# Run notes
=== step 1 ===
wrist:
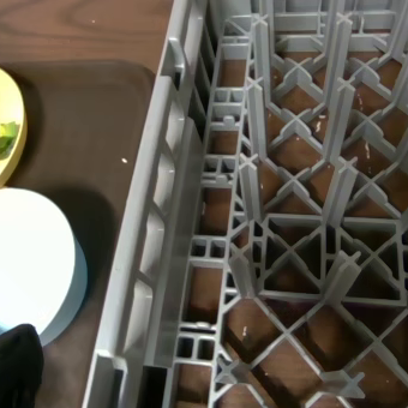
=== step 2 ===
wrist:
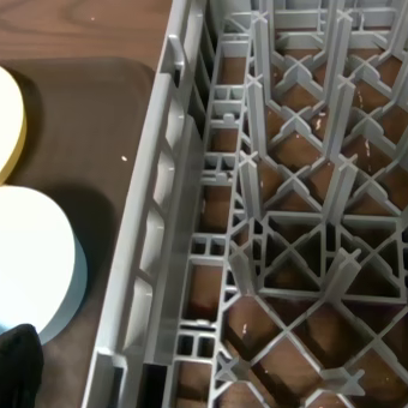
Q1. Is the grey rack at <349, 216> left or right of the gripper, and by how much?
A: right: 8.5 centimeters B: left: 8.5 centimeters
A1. A

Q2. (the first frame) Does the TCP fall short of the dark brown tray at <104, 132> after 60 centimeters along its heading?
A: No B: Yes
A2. A

